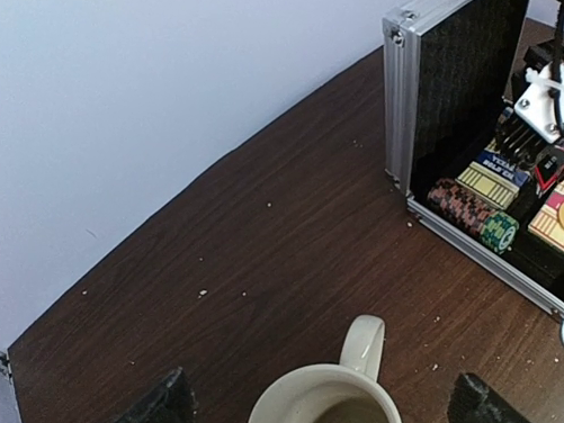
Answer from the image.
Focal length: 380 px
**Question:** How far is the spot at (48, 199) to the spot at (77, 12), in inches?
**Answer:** Close to 9.7 inches.

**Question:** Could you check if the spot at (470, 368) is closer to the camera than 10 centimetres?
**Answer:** No

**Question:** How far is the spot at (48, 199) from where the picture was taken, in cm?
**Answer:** The depth is 45.5 centimetres.

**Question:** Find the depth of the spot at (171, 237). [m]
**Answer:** I'd say 0.513 metres.

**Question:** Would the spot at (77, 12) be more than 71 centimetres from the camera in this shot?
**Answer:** No

